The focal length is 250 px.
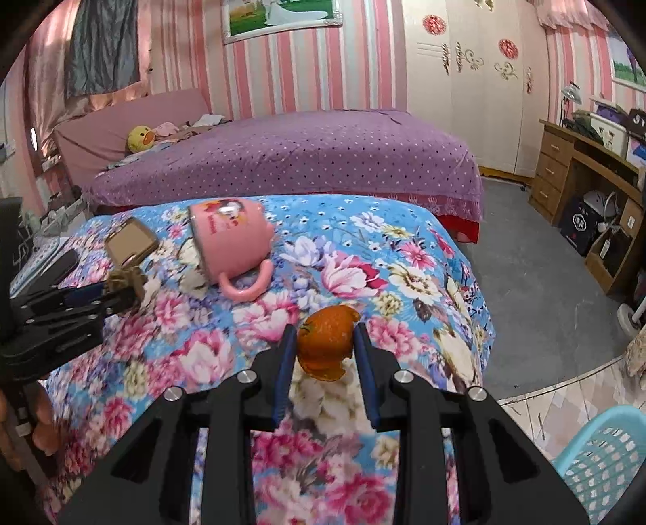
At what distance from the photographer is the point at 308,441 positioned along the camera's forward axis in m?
0.115

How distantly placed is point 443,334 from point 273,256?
6.86 inches

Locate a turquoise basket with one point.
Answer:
(606, 460)

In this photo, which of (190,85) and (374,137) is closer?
(374,137)

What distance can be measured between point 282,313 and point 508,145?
2.625 meters

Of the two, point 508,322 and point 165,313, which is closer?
point 165,313

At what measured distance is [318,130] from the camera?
94.2 centimetres

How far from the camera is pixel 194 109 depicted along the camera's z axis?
6.907 ft

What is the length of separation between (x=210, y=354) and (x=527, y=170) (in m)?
2.876

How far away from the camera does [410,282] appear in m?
0.204

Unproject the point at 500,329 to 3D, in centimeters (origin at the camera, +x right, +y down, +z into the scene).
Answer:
(62.5, 22.7, 69.9)

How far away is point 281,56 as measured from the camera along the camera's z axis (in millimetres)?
1950

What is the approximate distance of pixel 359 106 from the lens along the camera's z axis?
226.3 centimetres

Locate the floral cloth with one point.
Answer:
(404,259)

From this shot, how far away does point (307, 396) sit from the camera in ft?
0.442

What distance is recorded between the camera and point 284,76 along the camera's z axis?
83.04 inches

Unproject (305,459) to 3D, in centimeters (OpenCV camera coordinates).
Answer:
(-1.0, 10.7, 10.6)

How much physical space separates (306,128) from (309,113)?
1.063 meters

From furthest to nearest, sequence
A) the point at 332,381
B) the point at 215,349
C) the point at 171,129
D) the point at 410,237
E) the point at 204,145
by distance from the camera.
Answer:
the point at 171,129
the point at 204,145
the point at 410,237
the point at 215,349
the point at 332,381
